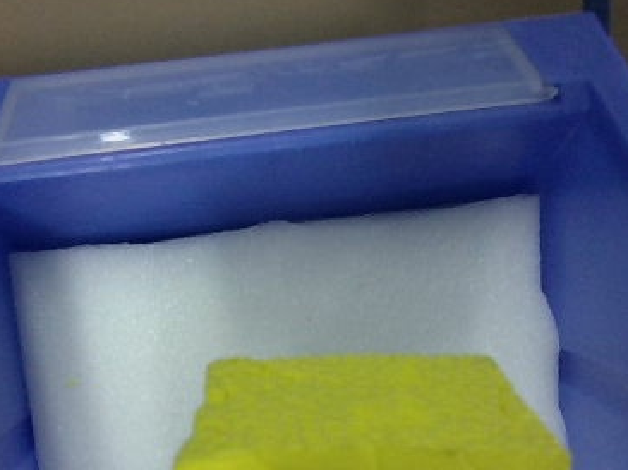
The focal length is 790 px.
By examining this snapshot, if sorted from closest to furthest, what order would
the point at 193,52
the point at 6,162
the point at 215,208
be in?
the point at 6,162, the point at 215,208, the point at 193,52

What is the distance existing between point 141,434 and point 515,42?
16.3 cm

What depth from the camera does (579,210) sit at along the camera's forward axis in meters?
0.230

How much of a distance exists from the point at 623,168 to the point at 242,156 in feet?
0.324

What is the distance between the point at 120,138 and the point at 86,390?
82mm

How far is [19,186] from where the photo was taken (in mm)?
217

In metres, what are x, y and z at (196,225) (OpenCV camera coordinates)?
(-0.037, -0.003, 0.252)

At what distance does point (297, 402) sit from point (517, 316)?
141mm

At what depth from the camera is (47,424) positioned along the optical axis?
243 millimetres

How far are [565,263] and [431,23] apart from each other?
9.8 centimetres

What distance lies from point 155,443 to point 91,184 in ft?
0.278

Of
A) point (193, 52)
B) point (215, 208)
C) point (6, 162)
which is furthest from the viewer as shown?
point (193, 52)

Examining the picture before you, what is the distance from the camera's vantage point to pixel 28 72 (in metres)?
0.277

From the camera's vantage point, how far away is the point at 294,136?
21.6 cm

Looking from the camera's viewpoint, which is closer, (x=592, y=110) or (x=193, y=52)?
(x=592, y=110)

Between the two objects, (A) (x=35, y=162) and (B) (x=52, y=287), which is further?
(B) (x=52, y=287)

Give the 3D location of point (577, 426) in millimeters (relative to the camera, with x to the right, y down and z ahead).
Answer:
(83, 60, 249)

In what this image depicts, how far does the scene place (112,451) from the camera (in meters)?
0.245

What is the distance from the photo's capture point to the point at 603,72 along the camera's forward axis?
0.219 m

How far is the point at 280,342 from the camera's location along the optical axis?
0.821ft

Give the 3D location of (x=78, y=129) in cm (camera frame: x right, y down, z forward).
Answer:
(-6.5, -2.9, 22.0)

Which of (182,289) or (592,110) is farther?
(182,289)

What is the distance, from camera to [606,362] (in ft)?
0.738
